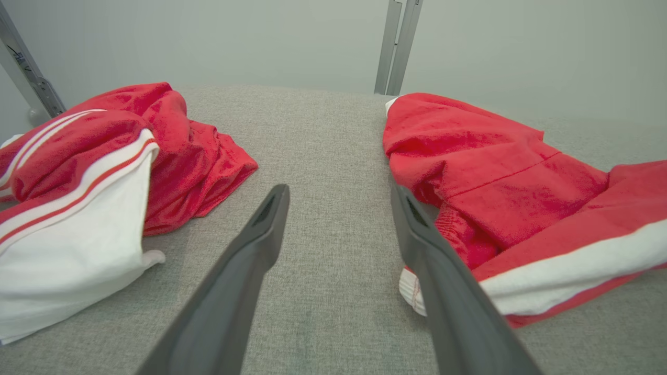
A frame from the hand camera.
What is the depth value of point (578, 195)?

It's roughly 7.7 inches from the lens.

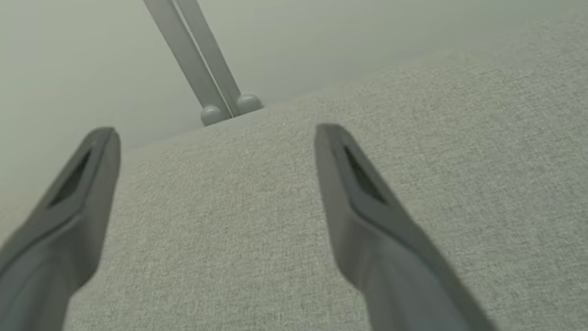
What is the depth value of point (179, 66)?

It's roughly 30.9 inches from the lens.

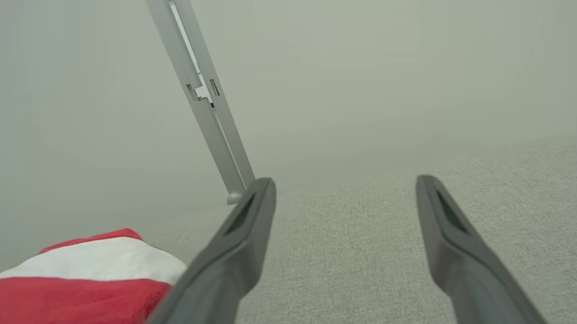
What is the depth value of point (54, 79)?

It's roughly 31.2 inches from the lens.

